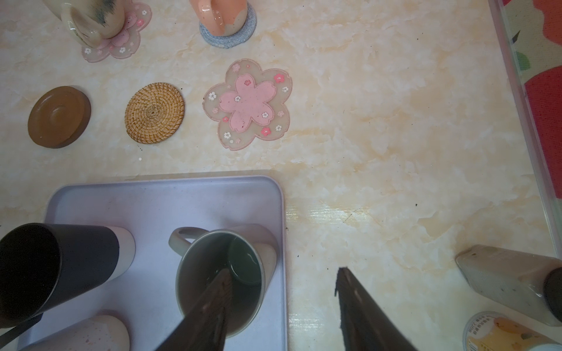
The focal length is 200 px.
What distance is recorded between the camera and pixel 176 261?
288mm

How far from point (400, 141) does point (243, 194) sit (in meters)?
0.25

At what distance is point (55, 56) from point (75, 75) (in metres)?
0.07

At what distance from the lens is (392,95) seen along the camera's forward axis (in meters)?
0.31

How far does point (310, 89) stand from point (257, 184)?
0.17 m

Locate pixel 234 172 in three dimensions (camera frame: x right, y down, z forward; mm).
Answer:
(-77, 7, 309)

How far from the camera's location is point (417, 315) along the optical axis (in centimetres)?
24.8

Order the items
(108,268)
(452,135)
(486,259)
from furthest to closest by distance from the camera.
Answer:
1. (452,135)
2. (108,268)
3. (486,259)

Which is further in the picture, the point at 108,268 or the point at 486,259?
the point at 108,268

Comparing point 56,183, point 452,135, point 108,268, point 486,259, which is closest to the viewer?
point 486,259

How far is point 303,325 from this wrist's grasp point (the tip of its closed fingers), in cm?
21.8

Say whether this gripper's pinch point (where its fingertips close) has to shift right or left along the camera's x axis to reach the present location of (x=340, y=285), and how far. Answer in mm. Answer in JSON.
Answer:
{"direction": "right", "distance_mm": 26}

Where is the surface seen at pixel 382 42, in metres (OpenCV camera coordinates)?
(0.164, -0.196, 0.330)

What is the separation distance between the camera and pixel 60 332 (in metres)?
0.23

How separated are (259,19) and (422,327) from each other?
1.666ft

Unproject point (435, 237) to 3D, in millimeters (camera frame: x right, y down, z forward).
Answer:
(201, 88, 263)

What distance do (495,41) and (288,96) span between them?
0.34 meters

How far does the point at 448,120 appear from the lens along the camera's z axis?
0.29 m

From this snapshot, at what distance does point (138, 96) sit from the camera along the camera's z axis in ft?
1.15

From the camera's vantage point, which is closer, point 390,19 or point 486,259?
point 486,259

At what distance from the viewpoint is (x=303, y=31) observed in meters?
0.35

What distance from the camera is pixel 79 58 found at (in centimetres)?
38.8

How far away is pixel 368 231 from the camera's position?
273 millimetres

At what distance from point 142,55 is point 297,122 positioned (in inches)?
12.80

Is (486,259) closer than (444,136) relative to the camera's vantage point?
Yes

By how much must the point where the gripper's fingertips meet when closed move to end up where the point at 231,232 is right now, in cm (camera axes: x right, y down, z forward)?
(-4.6, 0.4, 8.1)

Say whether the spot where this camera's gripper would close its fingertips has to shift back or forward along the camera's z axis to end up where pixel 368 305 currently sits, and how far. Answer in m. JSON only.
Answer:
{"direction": "back", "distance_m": 0.024}
